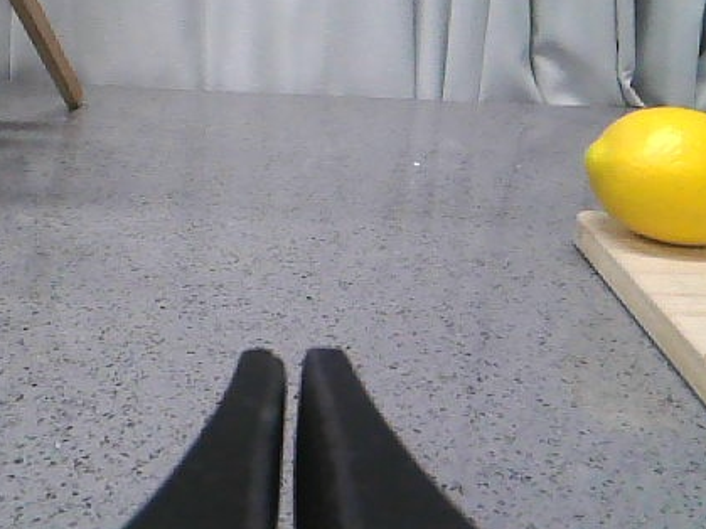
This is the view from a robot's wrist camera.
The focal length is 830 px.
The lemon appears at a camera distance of 0.371 m.
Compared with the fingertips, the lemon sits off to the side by 0.173 m right.
